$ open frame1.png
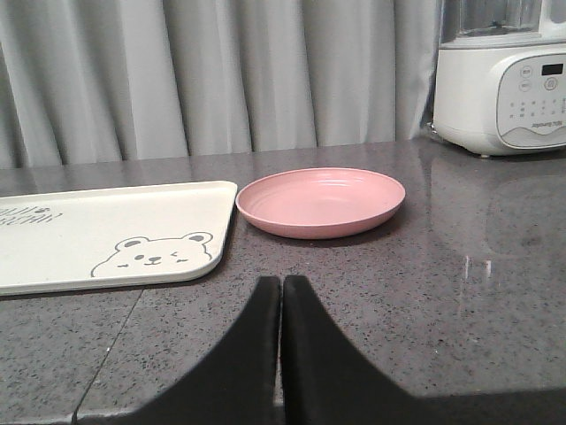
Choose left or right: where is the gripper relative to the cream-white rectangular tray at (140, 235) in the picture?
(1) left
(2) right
(2) right
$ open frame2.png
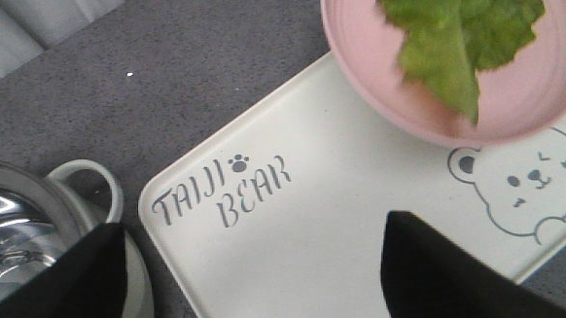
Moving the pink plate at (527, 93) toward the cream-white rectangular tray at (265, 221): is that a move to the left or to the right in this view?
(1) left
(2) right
(1) left
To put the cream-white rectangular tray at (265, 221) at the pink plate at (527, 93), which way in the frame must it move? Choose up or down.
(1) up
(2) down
(1) up
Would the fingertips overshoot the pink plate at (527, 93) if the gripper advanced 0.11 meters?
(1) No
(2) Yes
(1) No
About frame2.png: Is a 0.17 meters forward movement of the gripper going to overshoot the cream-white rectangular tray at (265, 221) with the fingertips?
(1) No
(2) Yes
(1) No
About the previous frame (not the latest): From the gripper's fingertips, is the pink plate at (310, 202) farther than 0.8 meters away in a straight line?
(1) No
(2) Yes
(1) No
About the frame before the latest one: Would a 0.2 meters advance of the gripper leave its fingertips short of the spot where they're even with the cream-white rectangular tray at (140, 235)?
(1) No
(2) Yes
(2) Yes
